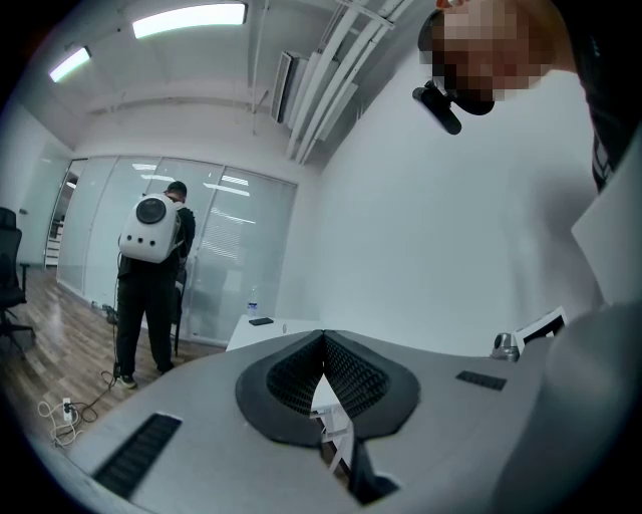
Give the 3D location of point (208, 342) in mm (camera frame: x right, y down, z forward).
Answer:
(-1438, 1085, 1497)

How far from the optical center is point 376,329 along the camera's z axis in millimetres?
646

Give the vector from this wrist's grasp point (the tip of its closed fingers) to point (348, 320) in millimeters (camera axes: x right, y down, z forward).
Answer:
(151, 328, 749)

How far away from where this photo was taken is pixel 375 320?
26.23 inches

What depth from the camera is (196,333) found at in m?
1.459

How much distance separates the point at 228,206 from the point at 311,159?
1438 mm

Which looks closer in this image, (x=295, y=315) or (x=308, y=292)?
(x=308, y=292)

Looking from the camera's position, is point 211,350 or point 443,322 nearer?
point 443,322

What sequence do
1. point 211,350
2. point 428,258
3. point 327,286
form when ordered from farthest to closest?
point 211,350
point 327,286
point 428,258

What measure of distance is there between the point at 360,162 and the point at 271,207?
1.301 m

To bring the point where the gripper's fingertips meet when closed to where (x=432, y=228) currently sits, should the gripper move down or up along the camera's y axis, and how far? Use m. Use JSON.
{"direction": "up", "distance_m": 0.159}

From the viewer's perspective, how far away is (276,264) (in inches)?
74.77

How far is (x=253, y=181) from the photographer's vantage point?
183.6 centimetres

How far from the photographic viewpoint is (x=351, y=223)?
104.2cm

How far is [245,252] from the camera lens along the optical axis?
1768 mm

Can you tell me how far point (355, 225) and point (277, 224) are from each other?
49.71 inches

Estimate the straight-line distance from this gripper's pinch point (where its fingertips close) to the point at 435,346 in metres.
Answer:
0.508

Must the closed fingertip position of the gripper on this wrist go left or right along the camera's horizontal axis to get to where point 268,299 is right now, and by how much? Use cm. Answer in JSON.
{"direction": "left", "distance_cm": 69.2}

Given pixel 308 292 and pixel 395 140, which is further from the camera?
pixel 308 292

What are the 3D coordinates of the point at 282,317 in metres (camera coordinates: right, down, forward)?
(-0.507, 0.778, 1.831)

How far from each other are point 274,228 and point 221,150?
4.690ft

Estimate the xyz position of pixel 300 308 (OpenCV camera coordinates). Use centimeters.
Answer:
(-27.3, 65.5, 185.0)

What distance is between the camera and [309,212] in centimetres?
207.3

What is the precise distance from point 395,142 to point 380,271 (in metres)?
0.751

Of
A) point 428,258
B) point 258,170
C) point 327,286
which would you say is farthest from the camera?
point 258,170

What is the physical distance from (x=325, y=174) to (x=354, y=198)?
1129mm

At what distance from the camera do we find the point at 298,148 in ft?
6.410
